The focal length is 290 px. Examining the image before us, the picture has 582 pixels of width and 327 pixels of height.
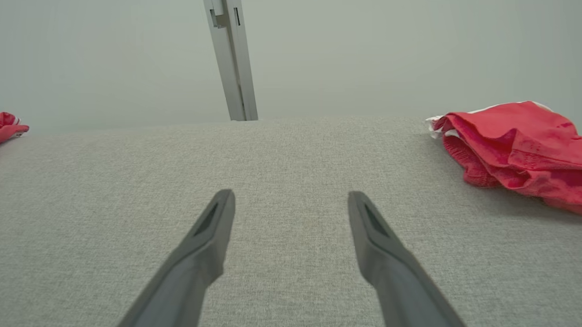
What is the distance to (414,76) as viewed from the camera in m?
0.697

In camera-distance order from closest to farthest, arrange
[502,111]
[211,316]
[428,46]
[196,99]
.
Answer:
[211,316], [502,111], [428,46], [196,99]

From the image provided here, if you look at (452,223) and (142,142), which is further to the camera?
(142,142)

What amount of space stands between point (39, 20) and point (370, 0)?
2.504 feet

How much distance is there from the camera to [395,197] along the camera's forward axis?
0.263 meters

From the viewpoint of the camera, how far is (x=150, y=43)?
2.191 feet

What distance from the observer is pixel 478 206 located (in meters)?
0.249

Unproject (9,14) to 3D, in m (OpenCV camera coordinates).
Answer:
(-0.667, -0.355, 0.631)

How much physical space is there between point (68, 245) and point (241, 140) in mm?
220

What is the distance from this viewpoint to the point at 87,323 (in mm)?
181

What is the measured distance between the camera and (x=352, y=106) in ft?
2.433

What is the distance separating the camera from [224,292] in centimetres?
19.4

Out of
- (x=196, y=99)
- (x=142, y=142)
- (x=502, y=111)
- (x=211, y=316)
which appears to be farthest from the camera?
(x=196, y=99)

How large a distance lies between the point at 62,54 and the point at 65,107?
152 millimetres

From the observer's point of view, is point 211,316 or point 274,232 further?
point 274,232

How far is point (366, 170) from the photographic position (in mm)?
301

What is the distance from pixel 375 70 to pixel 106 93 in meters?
0.686

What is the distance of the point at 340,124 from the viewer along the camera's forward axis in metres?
0.409

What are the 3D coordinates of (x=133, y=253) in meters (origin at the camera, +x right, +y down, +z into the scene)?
(-0.129, 0.074, 0.225)

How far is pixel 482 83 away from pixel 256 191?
68.5 cm

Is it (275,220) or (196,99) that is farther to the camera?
(196,99)

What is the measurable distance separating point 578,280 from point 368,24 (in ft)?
1.946

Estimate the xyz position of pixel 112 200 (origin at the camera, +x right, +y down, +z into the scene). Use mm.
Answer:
(-185, 38, 284)
